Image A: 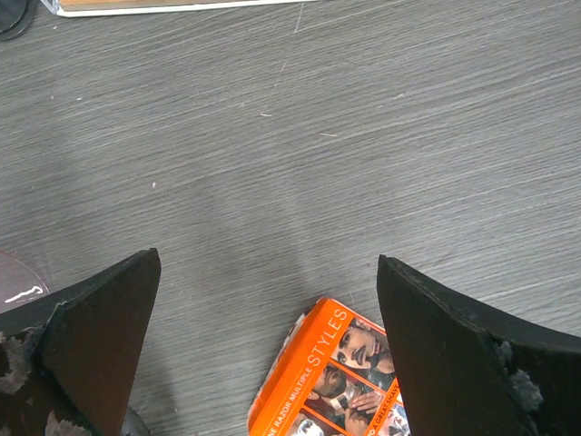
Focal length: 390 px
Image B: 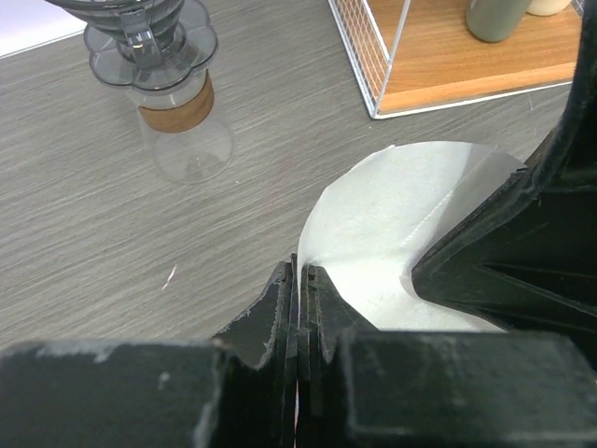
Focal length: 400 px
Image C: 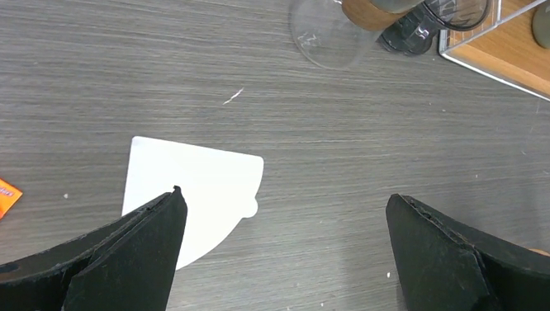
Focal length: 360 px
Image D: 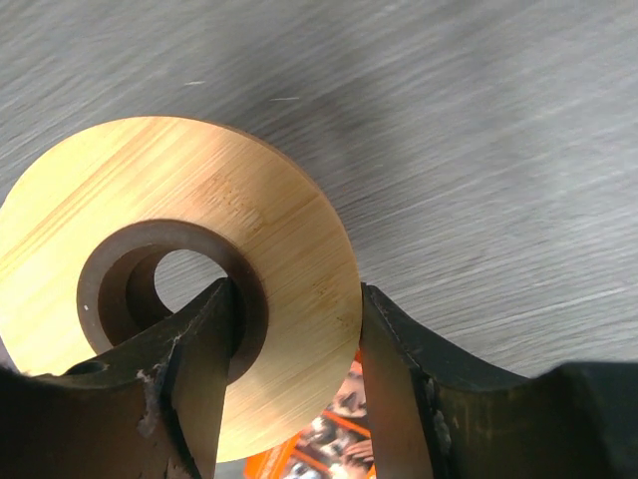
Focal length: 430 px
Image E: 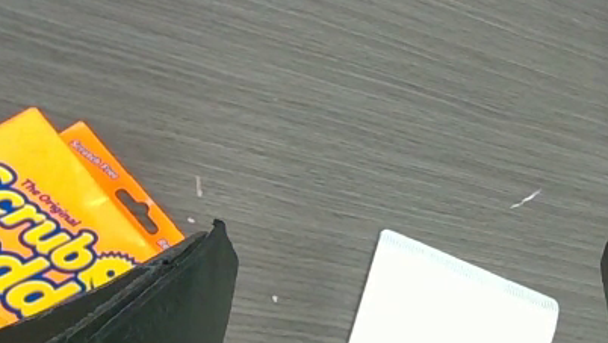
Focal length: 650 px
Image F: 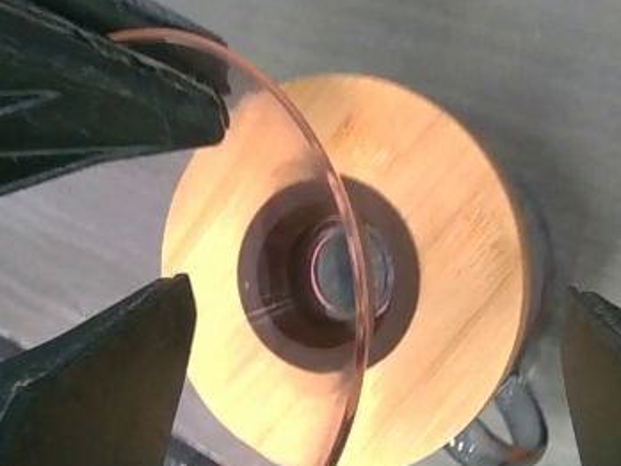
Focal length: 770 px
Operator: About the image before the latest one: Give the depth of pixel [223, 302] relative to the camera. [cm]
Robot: Roughly 14.8 centimeters from the viewpoint.
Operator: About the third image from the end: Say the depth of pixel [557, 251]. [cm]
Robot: 19.7 centimeters from the camera.
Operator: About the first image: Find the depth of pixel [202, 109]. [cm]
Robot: Its depth is about 28.8 centimeters.
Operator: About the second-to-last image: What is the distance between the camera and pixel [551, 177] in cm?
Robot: Somewhere near 38.5 centimeters.
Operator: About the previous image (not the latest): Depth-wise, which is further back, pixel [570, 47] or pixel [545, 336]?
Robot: That's pixel [570, 47].
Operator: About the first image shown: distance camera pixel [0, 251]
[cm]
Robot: Close to 27.7 centimeters.
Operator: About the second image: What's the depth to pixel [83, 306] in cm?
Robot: 36.1 centimeters or so.
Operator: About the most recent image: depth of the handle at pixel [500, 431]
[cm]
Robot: Close to 31.4 centimeters.
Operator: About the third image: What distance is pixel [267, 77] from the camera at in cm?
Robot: That's 35.2 centimeters.
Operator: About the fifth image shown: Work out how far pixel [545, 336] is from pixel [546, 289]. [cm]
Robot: Just about 2.7 centimeters.
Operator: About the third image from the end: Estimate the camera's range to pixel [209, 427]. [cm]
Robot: Its depth is about 10.3 centimeters.
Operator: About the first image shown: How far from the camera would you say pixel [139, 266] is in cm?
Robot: It's roughly 12.8 centimeters from the lens.
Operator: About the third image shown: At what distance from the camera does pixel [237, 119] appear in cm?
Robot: Roughly 33.6 centimeters from the viewpoint.
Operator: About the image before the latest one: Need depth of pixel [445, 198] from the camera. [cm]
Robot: Roughly 36.7 centimeters from the viewpoint.
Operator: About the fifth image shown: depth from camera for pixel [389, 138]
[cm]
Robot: Looks like 37.2 centimeters.
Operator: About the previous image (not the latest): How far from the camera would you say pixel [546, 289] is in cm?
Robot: Its depth is about 36.1 centimeters.
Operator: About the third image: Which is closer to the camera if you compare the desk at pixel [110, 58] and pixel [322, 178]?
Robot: That's the desk at pixel [110, 58].
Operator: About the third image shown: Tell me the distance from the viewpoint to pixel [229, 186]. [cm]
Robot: Pixel [229, 186] sits about 32.5 centimeters away.
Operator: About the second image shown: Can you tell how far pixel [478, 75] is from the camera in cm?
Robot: About 44.9 centimeters.
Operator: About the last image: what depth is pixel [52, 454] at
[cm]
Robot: Estimated at 9.2 centimeters.
